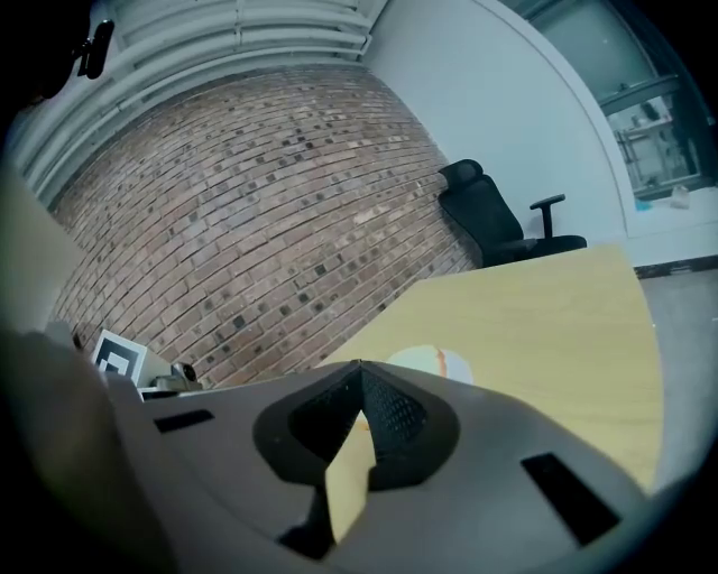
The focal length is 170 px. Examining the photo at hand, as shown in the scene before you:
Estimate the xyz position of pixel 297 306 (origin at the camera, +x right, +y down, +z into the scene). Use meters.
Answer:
(-0.250, 0.091, 0.656)

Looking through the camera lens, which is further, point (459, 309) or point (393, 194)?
point (393, 194)

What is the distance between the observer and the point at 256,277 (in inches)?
23.69

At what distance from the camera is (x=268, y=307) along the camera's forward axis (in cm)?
61.3

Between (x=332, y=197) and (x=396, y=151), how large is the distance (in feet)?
1.97

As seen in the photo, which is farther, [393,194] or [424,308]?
[393,194]

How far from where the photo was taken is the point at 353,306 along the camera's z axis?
2.443 feet

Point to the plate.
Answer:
[427, 362]

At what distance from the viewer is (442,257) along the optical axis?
3.202 feet

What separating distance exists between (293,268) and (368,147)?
829mm

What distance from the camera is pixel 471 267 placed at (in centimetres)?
109.0

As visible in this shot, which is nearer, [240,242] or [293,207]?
[240,242]

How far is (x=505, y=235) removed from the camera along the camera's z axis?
0.87 meters

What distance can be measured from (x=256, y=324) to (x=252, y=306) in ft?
0.23

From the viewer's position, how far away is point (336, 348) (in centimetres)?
70.2

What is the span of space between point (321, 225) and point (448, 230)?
818 mm

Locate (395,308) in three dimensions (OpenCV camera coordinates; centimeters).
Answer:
(11.7, 8.2, 54.9)

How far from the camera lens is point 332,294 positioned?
0.71m
